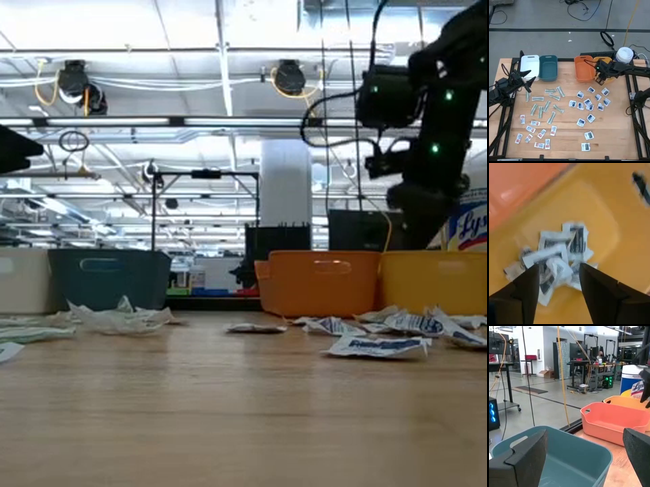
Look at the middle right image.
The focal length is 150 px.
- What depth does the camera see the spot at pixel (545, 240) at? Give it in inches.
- 7.2 in
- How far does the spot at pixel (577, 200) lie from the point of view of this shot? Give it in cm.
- 20.4 cm
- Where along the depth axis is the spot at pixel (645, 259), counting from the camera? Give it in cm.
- 18.9 cm
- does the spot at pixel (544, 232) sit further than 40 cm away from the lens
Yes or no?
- No
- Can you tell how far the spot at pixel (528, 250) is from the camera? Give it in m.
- 0.168 m
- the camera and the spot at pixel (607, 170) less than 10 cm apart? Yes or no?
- No
